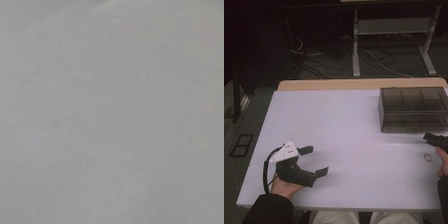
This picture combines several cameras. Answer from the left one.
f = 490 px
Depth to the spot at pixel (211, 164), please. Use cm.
24 cm
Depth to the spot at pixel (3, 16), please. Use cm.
30 cm
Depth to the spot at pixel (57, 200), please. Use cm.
21 cm
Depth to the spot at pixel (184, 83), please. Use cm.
29 cm
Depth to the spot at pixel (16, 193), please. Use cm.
20 cm
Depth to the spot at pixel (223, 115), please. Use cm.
27 cm
